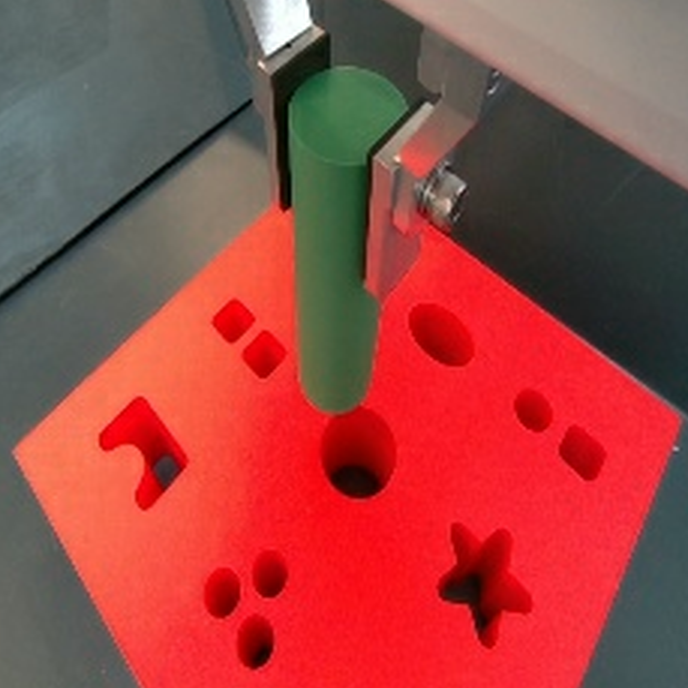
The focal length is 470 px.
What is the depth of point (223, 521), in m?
0.204
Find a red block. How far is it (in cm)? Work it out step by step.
Pixel: (467, 533)
Opposite edges: (19, 459), (665, 459)
Span in the image = 665 − 19 = 646 px
Real span ≈ 30.1 cm
Distance = focal length × real span / span in the image = 470 × 30.1 / 646 = 21.9 cm
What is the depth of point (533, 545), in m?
0.198
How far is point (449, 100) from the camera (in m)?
0.110
